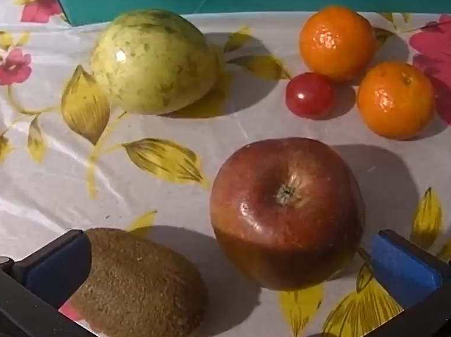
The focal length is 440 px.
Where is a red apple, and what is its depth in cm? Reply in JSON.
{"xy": [287, 213], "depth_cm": 16.7}
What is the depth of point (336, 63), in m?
0.234
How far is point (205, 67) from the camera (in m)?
0.222
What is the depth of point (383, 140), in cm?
24.2
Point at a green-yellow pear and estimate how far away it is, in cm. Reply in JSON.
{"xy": [155, 61], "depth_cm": 20.5}
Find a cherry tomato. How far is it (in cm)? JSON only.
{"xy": [309, 94], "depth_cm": 23.6}
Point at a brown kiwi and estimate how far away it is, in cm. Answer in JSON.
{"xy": [141, 289], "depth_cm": 17.0}
